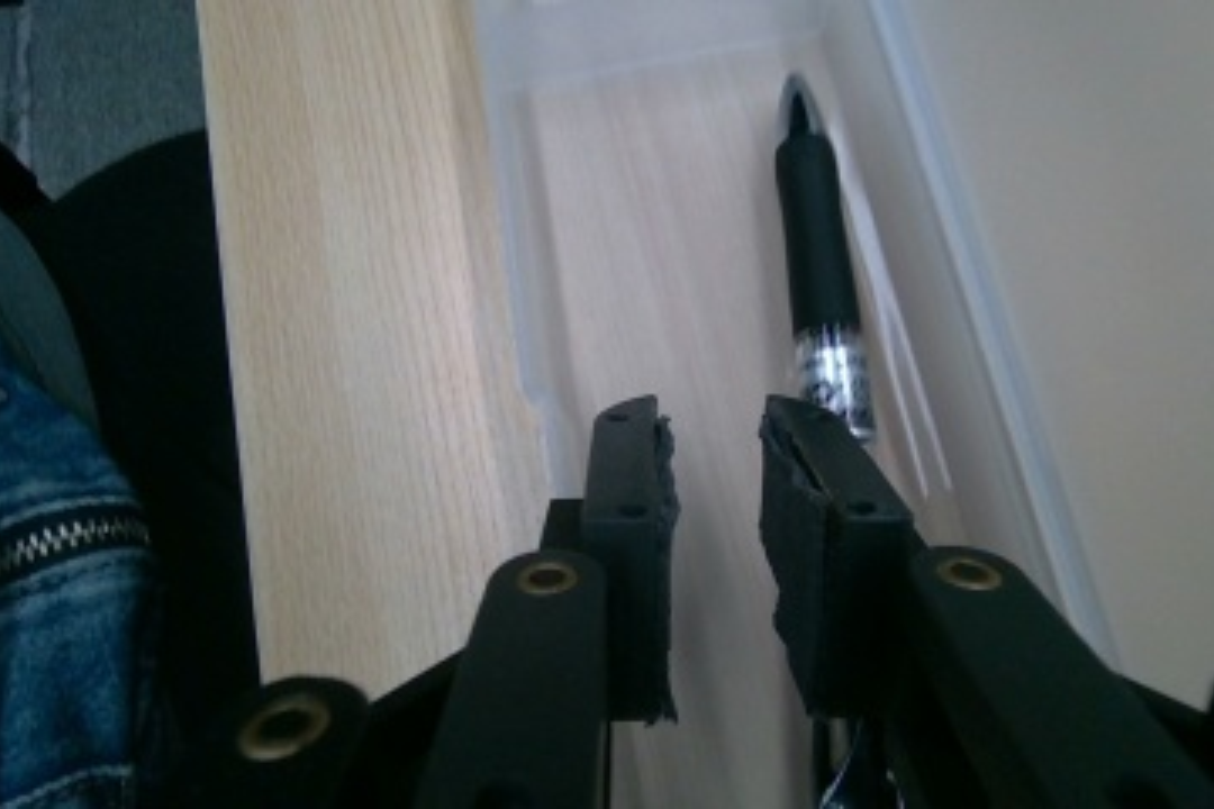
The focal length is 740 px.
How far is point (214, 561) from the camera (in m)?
0.188
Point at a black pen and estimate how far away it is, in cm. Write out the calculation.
Pixel: (831, 365)
Endpoints: (787, 264), (847, 255)
Size in pixels = √((847 - 787)² + (264 - 255)²) = 61 px
Physical size ≈ 1.0 cm
Depth = focal length × physical size / size in pixels = 740 × 1.0 / 61 = 12.1 cm
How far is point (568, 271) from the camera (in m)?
0.142
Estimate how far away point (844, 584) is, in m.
0.074
